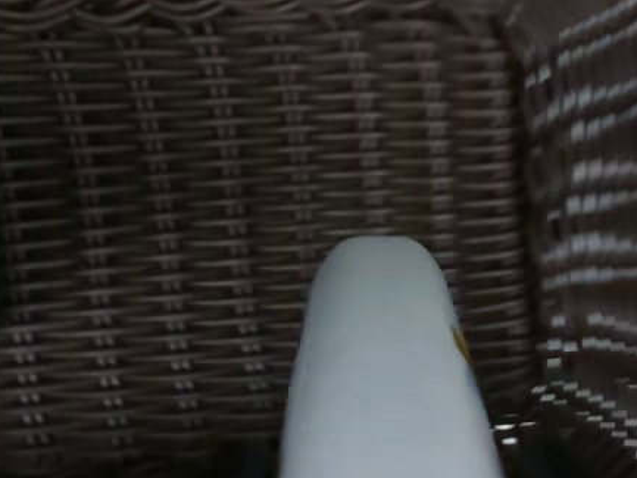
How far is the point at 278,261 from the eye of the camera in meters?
0.268

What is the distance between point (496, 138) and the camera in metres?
0.277

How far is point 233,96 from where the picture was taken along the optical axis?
0.856 feet

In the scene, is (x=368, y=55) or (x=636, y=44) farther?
(x=368, y=55)

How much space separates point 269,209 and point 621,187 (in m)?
0.101

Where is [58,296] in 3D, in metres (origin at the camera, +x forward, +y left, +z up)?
(0.258, 0.073, -0.016)

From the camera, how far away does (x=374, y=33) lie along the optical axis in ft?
0.882

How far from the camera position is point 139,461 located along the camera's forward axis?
0.265 m

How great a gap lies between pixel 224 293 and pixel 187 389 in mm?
30

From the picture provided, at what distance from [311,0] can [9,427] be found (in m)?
0.149

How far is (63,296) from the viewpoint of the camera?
258 millimetres

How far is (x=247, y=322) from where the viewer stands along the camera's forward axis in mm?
268

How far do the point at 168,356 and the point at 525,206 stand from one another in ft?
0.392

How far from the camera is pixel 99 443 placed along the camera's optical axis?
26.4cm

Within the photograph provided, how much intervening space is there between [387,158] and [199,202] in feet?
0.191

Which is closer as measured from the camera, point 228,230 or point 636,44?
point 636,44

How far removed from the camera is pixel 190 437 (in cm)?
26.8

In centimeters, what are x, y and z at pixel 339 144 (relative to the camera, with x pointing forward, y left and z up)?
(26.8, -0.6, 2.8)

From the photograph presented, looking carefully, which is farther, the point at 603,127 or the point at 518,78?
the point at 518,78

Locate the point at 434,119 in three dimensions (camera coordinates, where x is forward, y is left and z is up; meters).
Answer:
(0.274, -0.036, 0.037)
